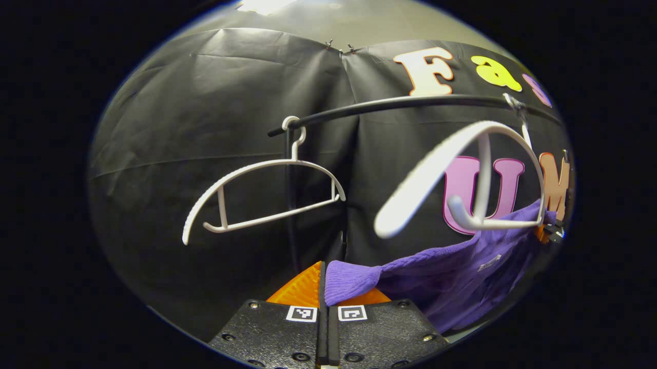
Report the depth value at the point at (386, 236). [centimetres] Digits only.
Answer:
51.4
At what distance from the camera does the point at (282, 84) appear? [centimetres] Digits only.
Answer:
39.0
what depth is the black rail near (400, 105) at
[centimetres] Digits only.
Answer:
16.4
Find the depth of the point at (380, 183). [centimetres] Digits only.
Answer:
53.9
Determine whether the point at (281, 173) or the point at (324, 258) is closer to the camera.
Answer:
point at (281, 173)
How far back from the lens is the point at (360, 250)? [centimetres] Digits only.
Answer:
56.3
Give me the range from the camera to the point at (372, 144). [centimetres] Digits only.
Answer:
55.7
